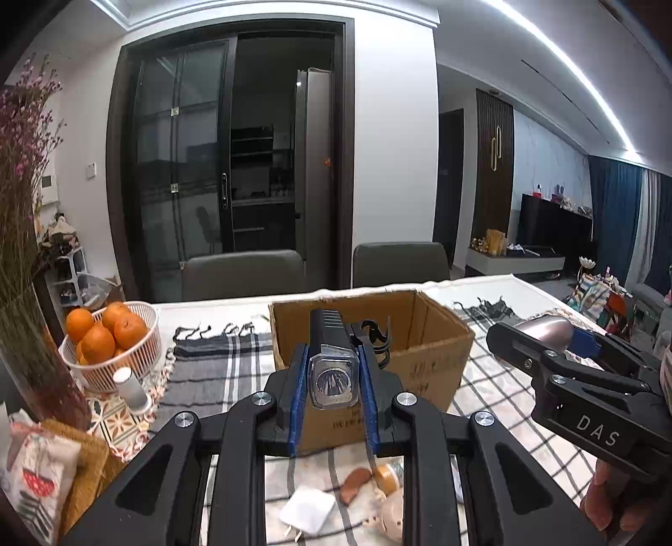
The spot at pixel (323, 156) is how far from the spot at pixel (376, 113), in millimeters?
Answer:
I'd say 453 mm.
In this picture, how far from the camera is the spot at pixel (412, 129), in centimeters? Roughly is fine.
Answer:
Approximately 137 cm.
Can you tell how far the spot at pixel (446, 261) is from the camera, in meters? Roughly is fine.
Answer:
I'd say 0.89 m.
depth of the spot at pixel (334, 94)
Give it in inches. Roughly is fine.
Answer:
Its depth is about 52 in.
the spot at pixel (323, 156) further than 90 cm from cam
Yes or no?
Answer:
yes
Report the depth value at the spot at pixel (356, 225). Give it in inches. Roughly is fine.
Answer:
Approximately 61 in.
